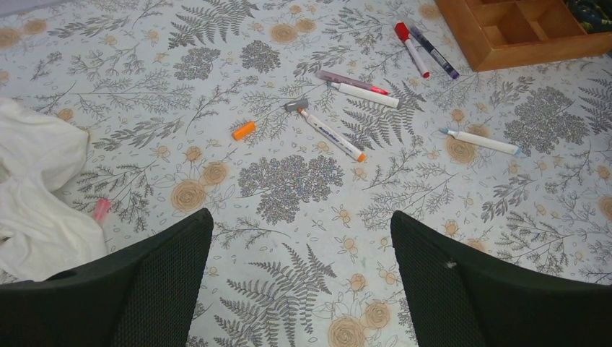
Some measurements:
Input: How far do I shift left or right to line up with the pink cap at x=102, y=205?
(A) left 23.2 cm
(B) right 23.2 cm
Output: (A) left 23.2 cm
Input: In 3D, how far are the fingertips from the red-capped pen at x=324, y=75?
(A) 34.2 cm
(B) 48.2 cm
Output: (A) 34.2 cm
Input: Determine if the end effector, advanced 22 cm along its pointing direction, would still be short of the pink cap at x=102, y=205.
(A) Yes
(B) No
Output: (B) No
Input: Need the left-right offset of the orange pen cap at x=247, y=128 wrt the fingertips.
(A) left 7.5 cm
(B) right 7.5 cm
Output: (A) left 7.5 cm
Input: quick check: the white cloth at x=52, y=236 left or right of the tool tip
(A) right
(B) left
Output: (B) left
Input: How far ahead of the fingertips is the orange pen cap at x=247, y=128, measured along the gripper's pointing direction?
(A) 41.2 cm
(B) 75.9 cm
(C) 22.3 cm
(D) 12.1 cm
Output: (C) 22.3 cm
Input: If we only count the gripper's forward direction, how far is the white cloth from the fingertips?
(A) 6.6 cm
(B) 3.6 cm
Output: (A) 6.6 cm
